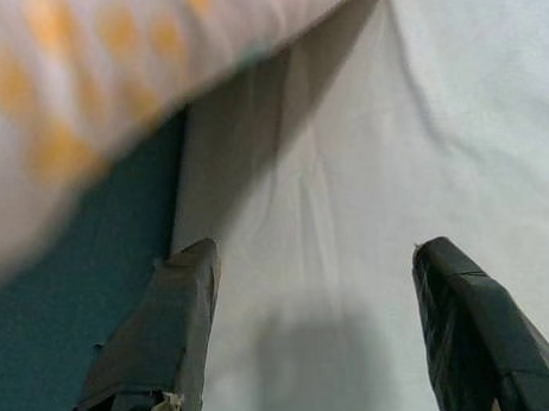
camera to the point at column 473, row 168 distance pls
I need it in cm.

Around 27.9 cm.

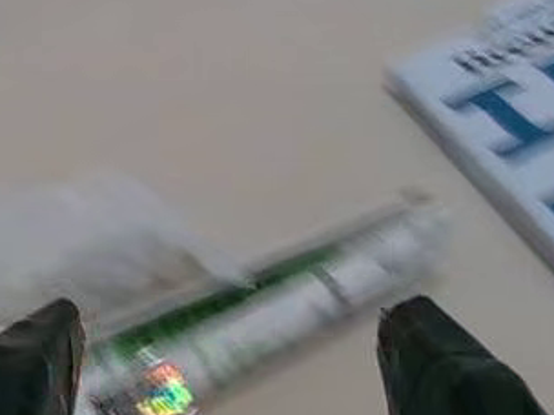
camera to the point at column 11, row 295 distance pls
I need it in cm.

Around 22.6 cm.

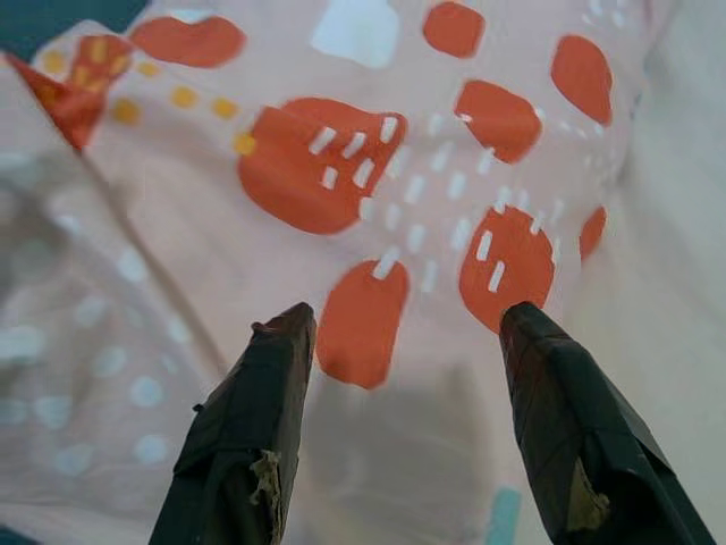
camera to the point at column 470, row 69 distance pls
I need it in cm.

Around 25.4 cm.

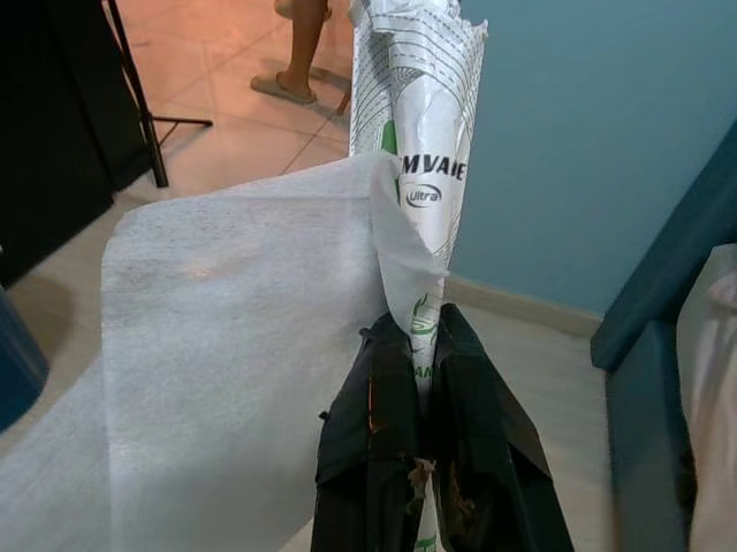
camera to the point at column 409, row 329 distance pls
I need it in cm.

Around 8.2 cm.

